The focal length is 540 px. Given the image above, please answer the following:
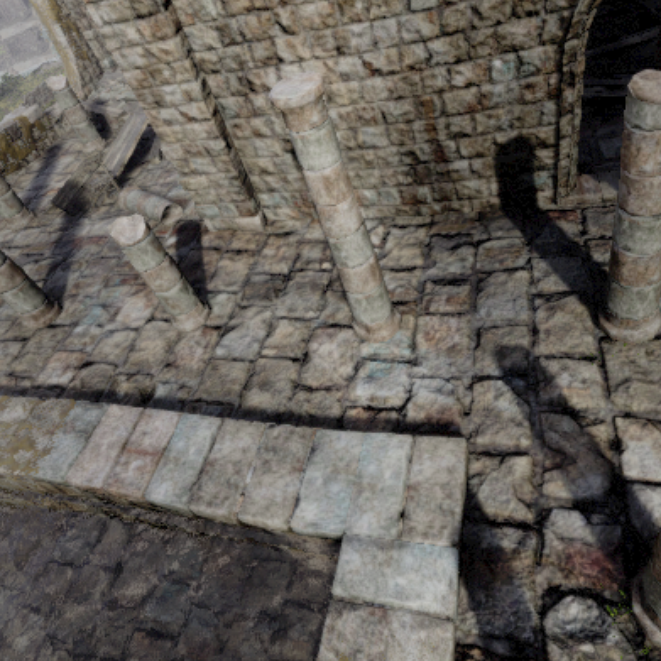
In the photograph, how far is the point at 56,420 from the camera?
8451 millimetres

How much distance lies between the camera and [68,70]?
735 inches

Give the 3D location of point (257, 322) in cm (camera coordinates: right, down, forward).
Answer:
(-123, -18, 924)

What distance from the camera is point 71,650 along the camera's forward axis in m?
6.75

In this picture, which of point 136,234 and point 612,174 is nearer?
point 136,234

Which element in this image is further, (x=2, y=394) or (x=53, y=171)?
(x=53, y=171)

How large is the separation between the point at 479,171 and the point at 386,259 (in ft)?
7.18

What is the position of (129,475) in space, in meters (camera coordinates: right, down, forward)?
(-2.66, 1.89, 7.41)

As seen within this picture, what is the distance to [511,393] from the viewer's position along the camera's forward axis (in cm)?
698

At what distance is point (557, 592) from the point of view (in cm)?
547

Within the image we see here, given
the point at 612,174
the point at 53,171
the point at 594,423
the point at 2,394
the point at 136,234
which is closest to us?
the point at 594,423

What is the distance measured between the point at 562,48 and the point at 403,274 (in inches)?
160

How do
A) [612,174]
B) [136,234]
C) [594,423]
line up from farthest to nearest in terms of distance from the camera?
[612,174]
[136,234]
[594,423]

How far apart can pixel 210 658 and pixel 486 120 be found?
8133 mm

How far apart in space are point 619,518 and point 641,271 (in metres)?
2.69

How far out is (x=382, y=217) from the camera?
1033 centimetres

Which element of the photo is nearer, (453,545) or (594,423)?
(453,545)

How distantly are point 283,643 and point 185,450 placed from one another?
8.54 ft

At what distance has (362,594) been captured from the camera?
5.66 m

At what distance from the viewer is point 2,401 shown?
8998 mm

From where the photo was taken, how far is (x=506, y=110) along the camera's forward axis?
26.6 ft

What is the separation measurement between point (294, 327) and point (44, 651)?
205 inches

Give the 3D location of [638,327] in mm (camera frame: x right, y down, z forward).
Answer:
(3904, -68, 6815)
